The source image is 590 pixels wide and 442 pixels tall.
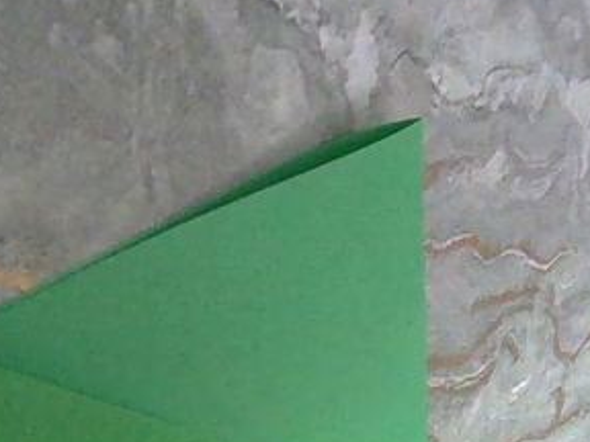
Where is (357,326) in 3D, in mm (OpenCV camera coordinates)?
(7, 12, 94)

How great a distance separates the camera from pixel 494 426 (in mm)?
137

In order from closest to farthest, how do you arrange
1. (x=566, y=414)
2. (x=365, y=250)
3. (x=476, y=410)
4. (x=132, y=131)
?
1. (x=132, y=131)
2. (x=365, y=250)
3. (x=476, y=410)
4. (x=566, y=414)

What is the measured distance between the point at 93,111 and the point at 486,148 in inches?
2.61

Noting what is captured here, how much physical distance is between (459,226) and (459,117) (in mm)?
15

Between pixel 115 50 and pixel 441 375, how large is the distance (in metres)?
0.074

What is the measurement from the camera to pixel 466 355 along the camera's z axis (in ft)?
0.405

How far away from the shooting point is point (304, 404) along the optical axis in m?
0.088

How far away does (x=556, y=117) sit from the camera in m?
0.130

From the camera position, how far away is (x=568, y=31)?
12.7cm

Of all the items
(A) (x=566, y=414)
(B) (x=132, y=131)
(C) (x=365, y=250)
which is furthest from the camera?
(A) (x=566, y=414)

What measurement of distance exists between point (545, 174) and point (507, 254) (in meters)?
0.015

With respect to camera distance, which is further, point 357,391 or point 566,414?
point 566,414

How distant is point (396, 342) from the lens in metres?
0.100

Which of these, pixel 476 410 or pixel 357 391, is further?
pixel 476 410

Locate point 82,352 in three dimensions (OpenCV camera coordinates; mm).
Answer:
(-18, 11, 66)

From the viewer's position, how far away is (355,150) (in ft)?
0.295

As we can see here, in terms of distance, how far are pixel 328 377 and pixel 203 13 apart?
4.2 cm

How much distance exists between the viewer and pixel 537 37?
120 millimetres

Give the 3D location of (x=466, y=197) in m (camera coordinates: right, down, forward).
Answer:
(0.023, -0.003, 0.113)

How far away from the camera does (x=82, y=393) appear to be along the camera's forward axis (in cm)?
6.7

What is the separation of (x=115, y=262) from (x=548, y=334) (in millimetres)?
100

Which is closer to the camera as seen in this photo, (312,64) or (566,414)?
(312,64)
